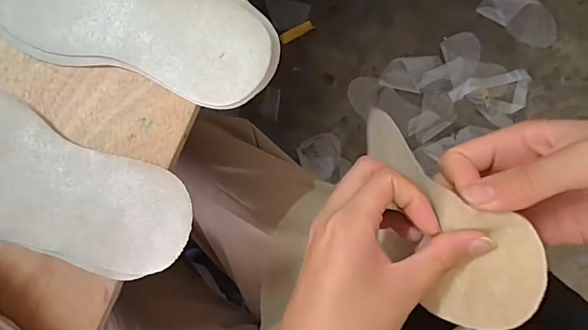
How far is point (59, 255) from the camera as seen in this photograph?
28.2cm

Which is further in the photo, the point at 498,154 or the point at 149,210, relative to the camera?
the point at 149,210

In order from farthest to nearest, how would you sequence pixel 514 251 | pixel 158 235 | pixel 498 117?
pixel 498 117
pixel 158 235
pixel 514 251

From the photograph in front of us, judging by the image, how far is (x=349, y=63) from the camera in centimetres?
98.2

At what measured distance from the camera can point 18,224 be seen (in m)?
0.28

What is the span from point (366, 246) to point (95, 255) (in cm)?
18.8

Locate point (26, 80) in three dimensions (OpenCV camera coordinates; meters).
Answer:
(-0.213, -0.067, 0.298)

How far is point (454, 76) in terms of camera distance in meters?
0.98

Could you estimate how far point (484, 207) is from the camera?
0.22 m

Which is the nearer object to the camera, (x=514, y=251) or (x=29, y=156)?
(x=514, y=251)

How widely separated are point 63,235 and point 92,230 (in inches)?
0.93

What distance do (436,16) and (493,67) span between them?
0.565ft

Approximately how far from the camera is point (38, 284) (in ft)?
0.93

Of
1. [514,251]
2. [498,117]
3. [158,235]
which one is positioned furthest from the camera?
[498,117]

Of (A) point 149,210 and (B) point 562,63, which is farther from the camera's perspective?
(B) point 562,63

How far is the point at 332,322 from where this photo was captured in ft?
0.73

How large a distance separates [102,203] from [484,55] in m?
0.95

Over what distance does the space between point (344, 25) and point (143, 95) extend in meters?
0.77

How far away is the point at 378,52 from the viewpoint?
3.229 feet

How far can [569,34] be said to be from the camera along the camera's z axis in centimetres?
98.4

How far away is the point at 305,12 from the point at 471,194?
0.85m

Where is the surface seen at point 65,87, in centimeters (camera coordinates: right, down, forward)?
(-17.9, -6.0, 29.7)

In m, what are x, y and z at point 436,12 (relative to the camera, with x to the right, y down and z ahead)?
(0.328, -0.360, 0.991)
